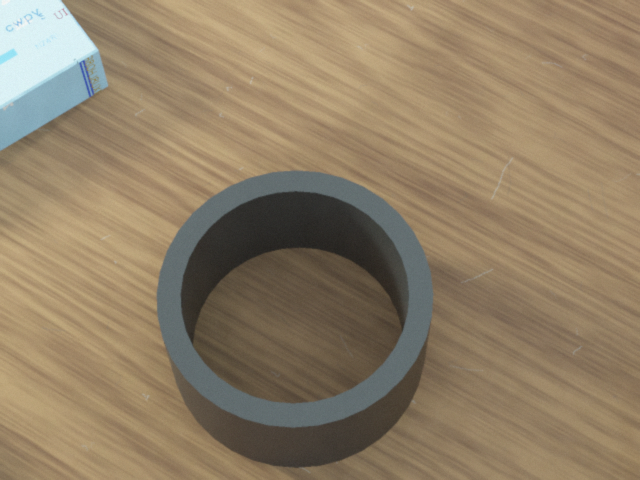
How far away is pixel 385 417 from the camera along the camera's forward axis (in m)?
0.508

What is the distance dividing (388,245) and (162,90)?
12.7 cm

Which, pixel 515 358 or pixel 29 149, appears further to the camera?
pixel 29 149

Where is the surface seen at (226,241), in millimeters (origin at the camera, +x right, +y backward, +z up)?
(-33, -530, -1)

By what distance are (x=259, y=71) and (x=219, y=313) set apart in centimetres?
10.3

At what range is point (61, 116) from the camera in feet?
1.908

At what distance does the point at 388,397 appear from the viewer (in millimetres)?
490

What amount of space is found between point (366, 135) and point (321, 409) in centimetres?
13.5

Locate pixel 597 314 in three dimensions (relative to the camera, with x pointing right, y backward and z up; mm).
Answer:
(101, -546, -27)

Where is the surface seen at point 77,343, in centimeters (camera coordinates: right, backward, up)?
(-8.8, -54.3, -3.7)

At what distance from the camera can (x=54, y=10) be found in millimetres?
568

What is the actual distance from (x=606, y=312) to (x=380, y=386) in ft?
0.350

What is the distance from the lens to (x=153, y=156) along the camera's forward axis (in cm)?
57.4

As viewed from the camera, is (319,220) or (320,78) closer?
(319,220)

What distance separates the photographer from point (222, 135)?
0.577m

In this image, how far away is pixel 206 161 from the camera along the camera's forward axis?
0.573m

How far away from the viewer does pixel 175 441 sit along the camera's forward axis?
1.732 feet

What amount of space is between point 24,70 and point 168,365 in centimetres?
12.3

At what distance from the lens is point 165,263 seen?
1.652ft

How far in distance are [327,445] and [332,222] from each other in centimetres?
8.1

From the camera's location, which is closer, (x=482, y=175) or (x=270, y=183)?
(x=270, y=183)
